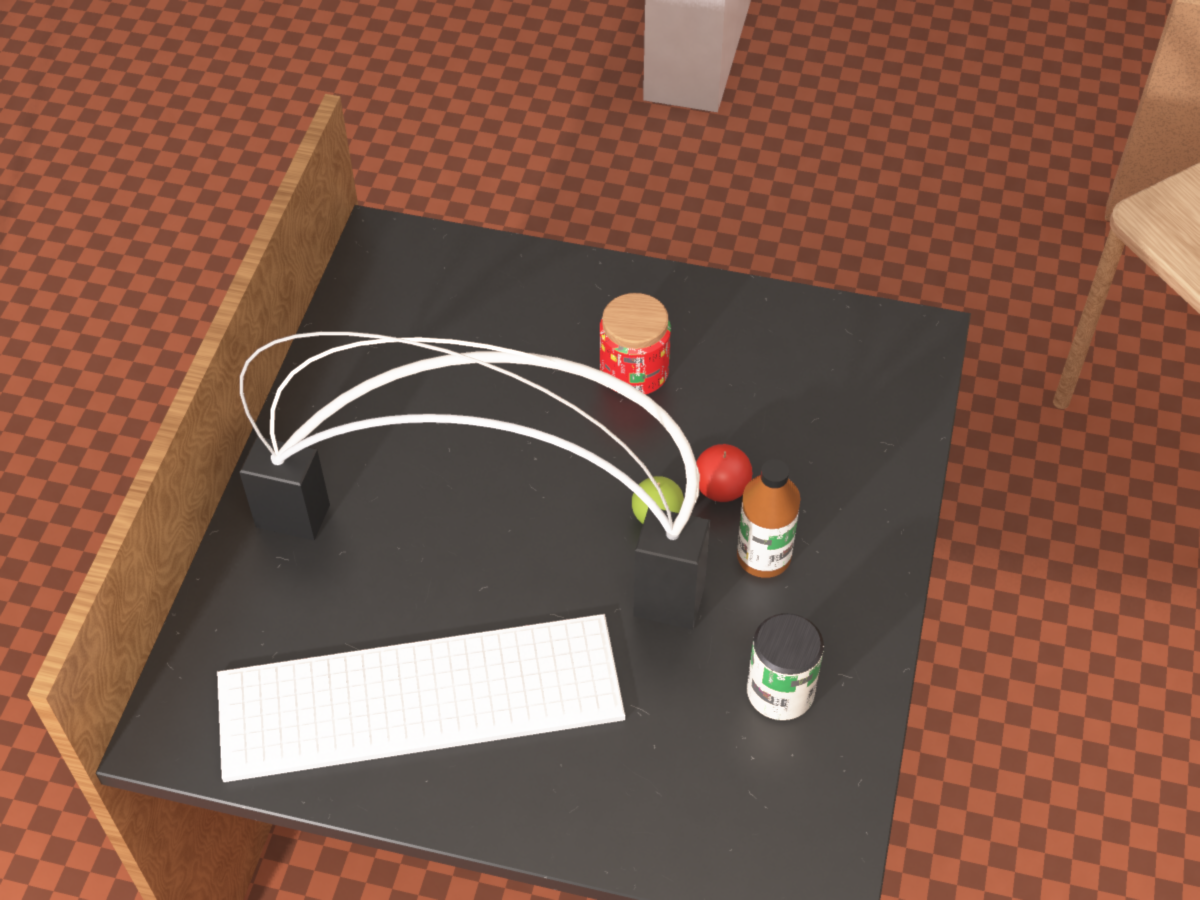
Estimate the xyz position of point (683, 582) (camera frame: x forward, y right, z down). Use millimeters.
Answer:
(1873, 91, 144)

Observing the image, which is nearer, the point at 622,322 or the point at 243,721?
the point at 243,721

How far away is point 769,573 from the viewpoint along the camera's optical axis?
198.3 centimetres

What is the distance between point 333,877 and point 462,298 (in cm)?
86.6

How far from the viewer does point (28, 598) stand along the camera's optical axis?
2755mm

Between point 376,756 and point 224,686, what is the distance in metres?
0.19

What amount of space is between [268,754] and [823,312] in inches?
35.55

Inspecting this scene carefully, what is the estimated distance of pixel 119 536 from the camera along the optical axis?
1808 millimetres

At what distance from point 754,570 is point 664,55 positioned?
1618 mm

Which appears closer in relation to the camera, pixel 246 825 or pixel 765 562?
pixel 765 562

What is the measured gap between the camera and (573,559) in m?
2.01

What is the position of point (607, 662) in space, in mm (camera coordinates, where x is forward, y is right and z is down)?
(1909, 8, 235)

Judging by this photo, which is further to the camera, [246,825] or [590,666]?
[246,825]

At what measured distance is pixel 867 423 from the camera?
6.961 feet

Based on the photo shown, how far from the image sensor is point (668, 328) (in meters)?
2.10

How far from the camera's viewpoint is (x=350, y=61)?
11.516 feet

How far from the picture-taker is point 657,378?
213.1cm

